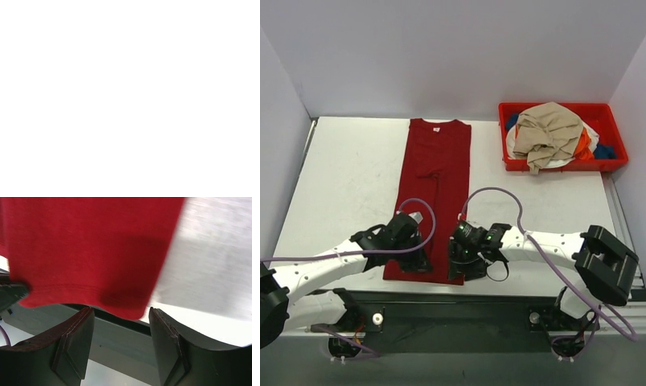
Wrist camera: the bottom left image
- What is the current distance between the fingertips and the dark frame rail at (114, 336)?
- 95 mm
